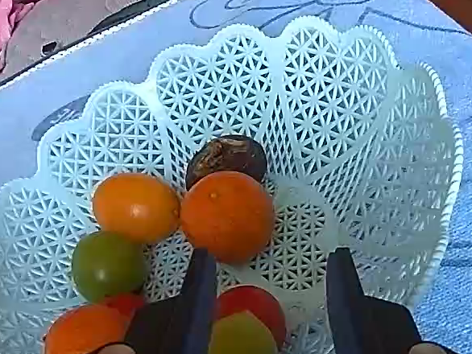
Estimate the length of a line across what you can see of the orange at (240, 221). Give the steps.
Actual size ≈ 3.9 cm
Edges: (188, 191), (270, 239)
Size in pixels = √((270 − 188)² + (239 − 191)²) = 95 px
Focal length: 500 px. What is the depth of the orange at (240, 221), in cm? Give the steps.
Distance from the camera = focal length × actual size ÷ size in pixels = 500 × 3.9 ÷ 95 = 20.5 cm
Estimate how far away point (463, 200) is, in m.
0.204
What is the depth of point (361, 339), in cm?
8.0
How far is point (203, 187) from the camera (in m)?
0.205
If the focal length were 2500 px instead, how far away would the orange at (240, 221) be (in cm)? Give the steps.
Distance from the camera = focal length × actual size ÷ size in pixels = 2500 × 3.9 ÷ 95 = 102.6 cm
